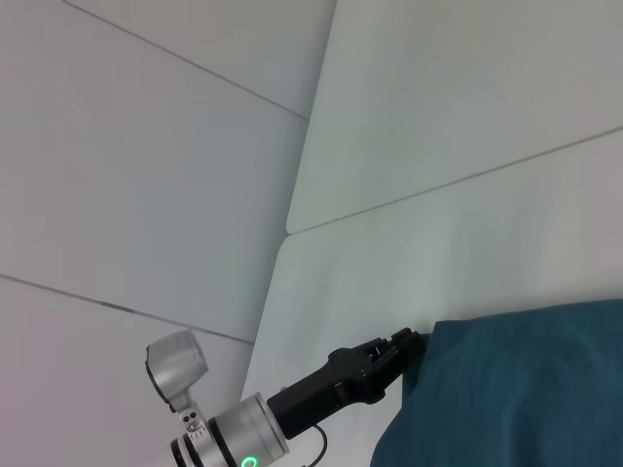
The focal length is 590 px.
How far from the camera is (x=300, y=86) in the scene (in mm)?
995

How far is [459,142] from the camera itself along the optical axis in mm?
602

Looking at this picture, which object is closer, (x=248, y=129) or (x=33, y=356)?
(x=33, y=356)

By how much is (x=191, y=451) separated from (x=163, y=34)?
64.0 centimetres

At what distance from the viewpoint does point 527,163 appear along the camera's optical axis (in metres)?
0.51

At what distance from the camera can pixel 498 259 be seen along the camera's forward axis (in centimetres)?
50.2

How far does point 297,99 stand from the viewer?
991mm

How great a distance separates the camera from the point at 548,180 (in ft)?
1.58

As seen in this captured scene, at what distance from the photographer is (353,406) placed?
61.6 centimetres

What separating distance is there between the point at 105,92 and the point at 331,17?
0.42 m

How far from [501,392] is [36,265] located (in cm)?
62.1

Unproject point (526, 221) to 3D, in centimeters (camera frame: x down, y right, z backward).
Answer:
(-1.2, 17.2, -48.9)

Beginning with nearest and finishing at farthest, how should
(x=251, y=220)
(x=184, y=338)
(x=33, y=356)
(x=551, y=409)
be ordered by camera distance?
(x=551, y=409) < (x=184, y=338) < (x=33, y=356) < (x=251, y=220)

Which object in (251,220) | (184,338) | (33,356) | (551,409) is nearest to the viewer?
(551,409)

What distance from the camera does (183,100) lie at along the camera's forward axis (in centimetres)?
89.2

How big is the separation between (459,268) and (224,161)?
488 millimetres

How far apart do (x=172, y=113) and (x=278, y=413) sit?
1.775 feet

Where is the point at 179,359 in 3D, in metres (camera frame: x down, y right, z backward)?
(0.101, -0.113, -0.484)

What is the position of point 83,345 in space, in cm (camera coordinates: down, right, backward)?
(14.8, -31.5, -80.1)

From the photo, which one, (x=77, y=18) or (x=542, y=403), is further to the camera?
(x=77, y=18)

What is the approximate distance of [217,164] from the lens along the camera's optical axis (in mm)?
911

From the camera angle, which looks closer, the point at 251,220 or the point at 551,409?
the point at 551,409

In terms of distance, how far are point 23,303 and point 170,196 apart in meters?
0.24
